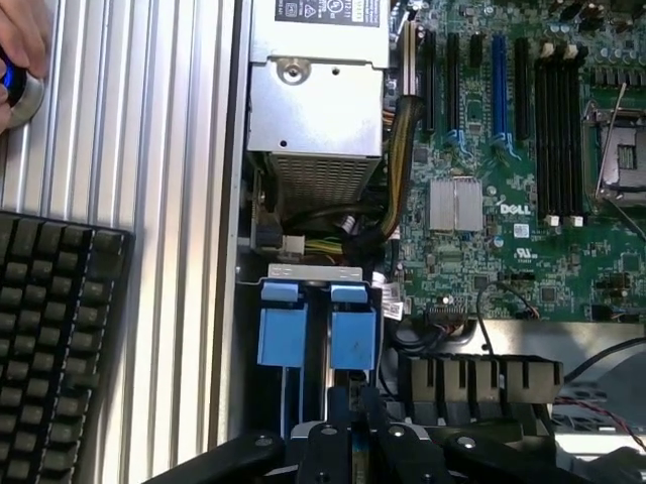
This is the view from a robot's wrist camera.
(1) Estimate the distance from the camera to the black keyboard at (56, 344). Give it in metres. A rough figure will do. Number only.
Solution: 0.29
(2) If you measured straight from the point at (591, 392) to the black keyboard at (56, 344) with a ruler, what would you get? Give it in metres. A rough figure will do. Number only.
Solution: 0.41
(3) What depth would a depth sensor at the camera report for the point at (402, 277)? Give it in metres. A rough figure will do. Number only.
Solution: 0.32
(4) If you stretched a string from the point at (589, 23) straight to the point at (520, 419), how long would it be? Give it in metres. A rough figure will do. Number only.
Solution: 0.33
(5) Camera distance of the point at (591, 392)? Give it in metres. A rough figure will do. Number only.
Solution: 0.30
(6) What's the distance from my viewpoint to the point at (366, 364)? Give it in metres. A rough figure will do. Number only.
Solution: 0.18
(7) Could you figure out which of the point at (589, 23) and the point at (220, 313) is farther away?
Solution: point at (589, 23)
